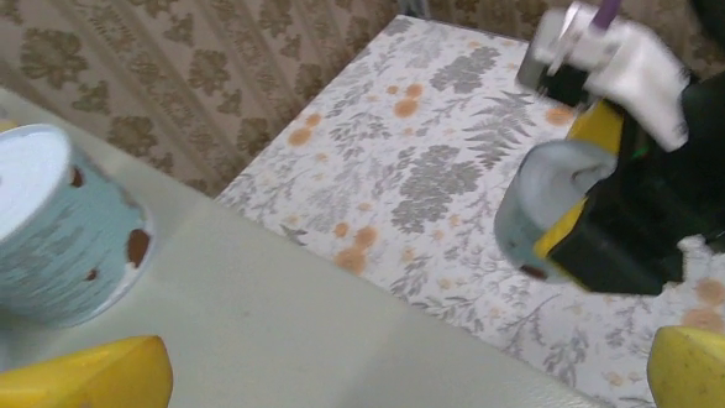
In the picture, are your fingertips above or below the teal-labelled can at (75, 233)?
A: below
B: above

A

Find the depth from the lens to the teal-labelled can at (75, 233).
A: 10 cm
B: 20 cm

B

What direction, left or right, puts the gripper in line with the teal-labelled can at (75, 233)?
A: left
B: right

A

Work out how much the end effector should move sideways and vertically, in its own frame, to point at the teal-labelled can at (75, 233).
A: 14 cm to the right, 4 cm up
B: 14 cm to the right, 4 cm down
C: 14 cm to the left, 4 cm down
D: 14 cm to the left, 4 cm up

C

